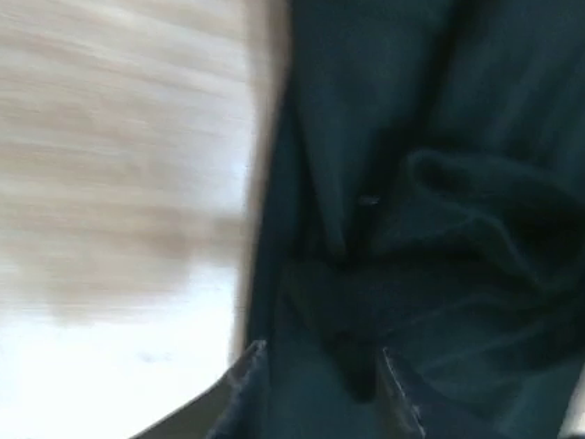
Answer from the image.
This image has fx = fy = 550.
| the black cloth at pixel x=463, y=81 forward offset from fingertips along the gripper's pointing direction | 9 cm |
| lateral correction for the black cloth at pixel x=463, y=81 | right |
